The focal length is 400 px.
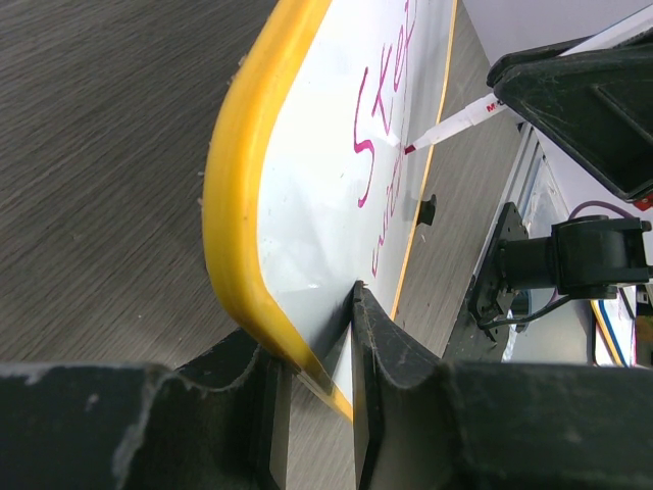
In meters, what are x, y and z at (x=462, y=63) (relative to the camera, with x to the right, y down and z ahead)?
(0.179, -0.242, 0.525)

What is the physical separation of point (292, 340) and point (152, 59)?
0.683 ft

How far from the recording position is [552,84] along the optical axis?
0.161 meters

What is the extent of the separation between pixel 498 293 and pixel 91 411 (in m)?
0.504

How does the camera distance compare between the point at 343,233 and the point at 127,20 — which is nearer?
the point at 343,233

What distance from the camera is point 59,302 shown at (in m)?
0.182

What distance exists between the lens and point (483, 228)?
0.503 meters

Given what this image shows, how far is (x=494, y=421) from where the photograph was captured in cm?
3.4

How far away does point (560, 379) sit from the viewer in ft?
0.110

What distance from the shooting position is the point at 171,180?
0.227 meters

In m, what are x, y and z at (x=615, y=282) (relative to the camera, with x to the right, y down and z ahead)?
(0.289, 0.035, 0.398)

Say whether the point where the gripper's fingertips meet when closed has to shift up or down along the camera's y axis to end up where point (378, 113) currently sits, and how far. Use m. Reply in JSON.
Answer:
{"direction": "up", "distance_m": 0.068}

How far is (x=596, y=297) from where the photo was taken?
415 mm

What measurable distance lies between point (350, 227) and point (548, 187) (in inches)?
26.85

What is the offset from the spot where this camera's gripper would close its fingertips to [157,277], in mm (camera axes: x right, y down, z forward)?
(-88, -2, 66)

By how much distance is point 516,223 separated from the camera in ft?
1.810

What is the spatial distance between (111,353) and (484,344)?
1.297 ft

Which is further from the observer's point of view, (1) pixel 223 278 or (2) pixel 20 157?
(2) pixel 20 157

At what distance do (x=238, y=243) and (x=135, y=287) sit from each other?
0.165 meters

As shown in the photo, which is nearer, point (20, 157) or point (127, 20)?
point (20, 157)

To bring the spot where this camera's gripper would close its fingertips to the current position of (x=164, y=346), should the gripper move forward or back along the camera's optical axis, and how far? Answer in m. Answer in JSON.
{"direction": "forward", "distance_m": 0.064}

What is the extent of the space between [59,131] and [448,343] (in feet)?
1.210

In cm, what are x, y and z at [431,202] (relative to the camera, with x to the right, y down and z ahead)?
(9.6, -4.1, 37.0)

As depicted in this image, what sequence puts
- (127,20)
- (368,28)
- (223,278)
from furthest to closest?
(127,20), (368,28), (223,278)

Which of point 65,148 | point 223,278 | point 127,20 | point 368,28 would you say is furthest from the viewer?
point 127,20

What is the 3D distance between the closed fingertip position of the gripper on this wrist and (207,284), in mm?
108

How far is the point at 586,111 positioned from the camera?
16.7 centimetres
